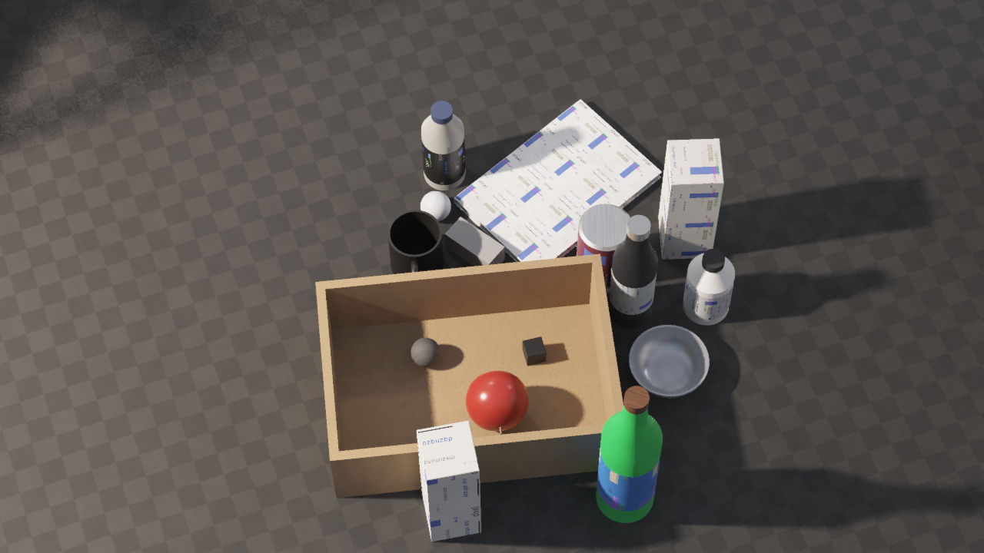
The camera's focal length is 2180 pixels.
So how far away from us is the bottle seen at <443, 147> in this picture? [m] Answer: 2.99 m
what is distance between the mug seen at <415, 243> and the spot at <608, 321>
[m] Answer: 0.34 m
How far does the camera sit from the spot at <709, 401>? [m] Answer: 2.93 m
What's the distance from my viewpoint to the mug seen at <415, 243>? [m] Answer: 3.04 m
